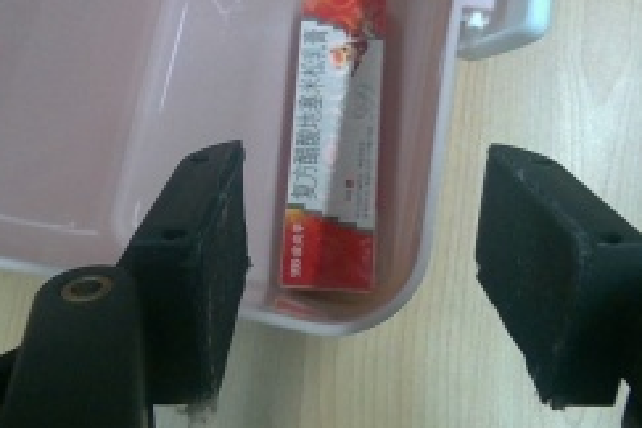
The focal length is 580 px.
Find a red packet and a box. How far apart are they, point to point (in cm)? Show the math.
Red packet: at (342, 56), depth ≈ 26.7 cm
Box: at (114, 48), depth ≈ 27.2 cm
Offset in the image plane ≈ 10.8 cm
Depth offset = 27.2 − 26.7 = 0.5 cm
Straight-line distance = √(offset in the image plane² + depth offset²) = √(10.8² + 0.5²) = 10.8 cm
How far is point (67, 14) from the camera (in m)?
0.234
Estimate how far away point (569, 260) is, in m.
0.075
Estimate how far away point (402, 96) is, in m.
0.282
